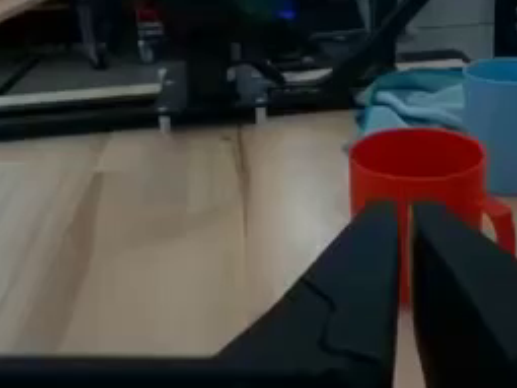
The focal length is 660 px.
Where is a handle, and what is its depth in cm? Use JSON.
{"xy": [499, 214], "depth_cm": 36.1}
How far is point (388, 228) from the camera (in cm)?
9.2
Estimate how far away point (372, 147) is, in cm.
43.8
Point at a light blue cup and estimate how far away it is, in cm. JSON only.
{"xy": [513, 84], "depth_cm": 50.8}
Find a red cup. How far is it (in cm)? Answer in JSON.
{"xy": [445, 157], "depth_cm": 44.8}
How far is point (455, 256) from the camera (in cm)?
8.3
